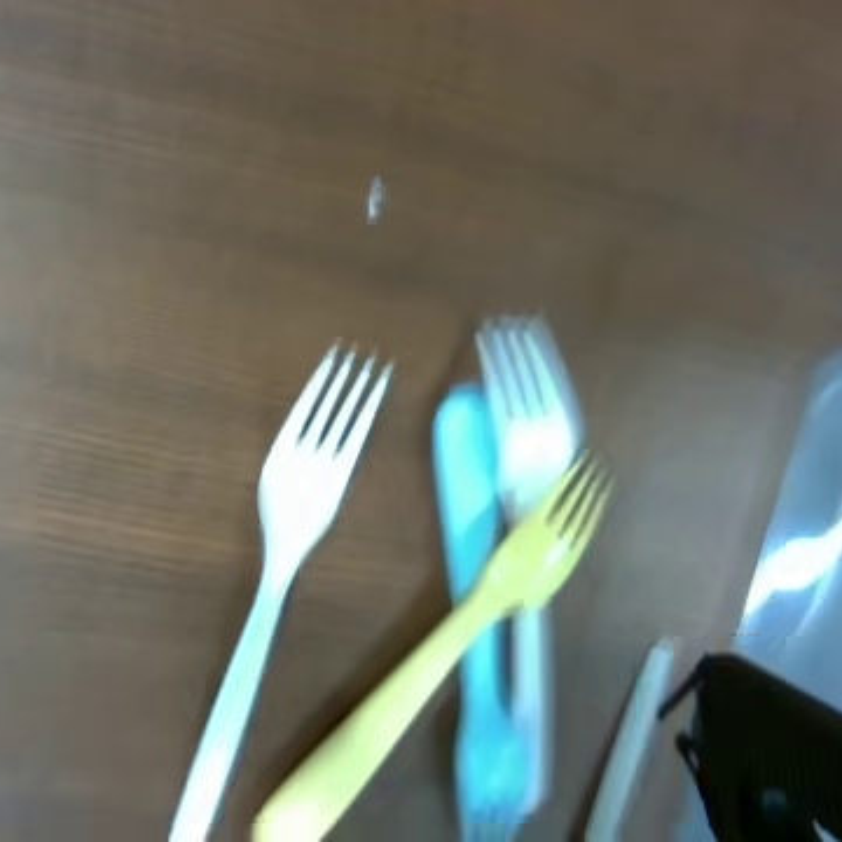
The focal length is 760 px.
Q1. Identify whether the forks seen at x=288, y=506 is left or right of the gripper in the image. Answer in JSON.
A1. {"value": "left"}

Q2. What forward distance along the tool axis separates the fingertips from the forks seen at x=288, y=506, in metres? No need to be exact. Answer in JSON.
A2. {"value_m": 0.13}

